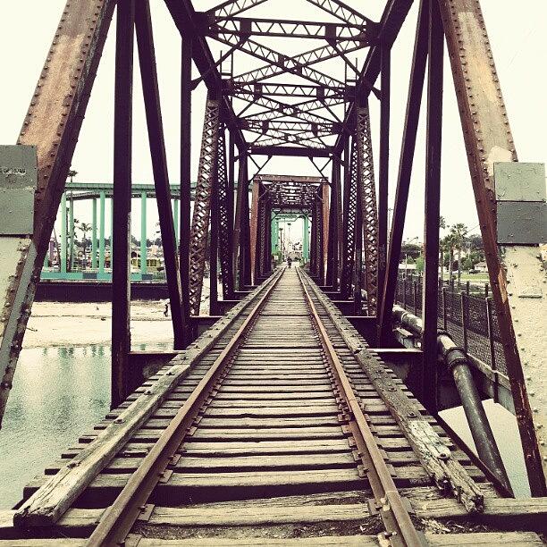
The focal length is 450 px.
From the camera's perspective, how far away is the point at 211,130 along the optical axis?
11.4m

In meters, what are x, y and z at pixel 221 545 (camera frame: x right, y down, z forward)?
(-0.26, 1.38, 2.27)

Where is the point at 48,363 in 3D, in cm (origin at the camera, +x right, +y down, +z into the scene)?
(-954, 381, 1900)

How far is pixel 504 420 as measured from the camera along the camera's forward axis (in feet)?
46.7

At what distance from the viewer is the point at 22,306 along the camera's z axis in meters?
3.01

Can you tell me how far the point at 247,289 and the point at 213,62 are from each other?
1249cm

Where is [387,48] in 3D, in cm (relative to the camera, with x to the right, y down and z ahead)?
(249, -492, 980)

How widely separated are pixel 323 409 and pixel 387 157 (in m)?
6.65

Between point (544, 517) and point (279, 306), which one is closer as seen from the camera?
point (544, 517)

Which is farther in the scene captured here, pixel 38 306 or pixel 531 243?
pixel 38 306

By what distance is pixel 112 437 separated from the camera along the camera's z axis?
3389mm

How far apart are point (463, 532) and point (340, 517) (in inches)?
25.3

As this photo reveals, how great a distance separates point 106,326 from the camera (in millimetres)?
27906

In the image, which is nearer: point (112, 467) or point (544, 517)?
point (544, 517)

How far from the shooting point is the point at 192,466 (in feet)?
10.5

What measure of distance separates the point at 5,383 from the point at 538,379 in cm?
345

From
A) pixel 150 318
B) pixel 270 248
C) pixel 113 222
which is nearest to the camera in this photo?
pixel 113 222

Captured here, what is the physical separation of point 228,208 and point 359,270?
4.56 m

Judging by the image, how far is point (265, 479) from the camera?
117 inches

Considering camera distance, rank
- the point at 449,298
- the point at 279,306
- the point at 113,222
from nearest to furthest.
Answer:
1. the point at 113,222
2. the point at 449,298
3. the point at 279,306

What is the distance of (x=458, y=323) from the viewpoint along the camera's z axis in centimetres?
1060

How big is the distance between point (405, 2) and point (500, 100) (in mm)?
6208

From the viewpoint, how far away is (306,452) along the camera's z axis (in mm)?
3469
